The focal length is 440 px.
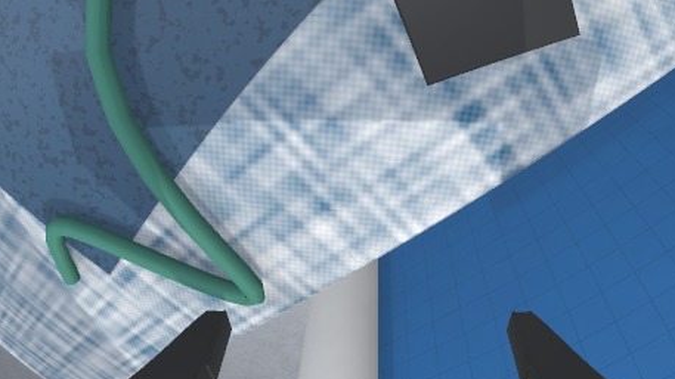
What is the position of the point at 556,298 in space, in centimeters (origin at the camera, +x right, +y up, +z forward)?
(19.8, -10.1, 36.1)

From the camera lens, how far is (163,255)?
0.437 ft

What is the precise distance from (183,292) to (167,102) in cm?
7.1

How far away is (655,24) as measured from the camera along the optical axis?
85 mm

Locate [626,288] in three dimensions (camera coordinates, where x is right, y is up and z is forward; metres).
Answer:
(0.243, -0.086, 0.310)

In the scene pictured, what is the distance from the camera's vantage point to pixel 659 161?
0.366 m

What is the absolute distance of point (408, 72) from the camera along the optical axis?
3.92 inches

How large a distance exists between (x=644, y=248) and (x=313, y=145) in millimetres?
352

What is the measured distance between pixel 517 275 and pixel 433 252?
14.0cm

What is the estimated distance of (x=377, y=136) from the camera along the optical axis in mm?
109

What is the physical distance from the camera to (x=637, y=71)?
9.2cm

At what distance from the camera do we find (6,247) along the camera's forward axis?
0.480 ft

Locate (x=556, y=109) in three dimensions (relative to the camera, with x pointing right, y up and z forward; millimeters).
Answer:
(55, 20, 100)

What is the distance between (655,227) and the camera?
325mm

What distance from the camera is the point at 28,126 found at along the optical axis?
0.115 metres
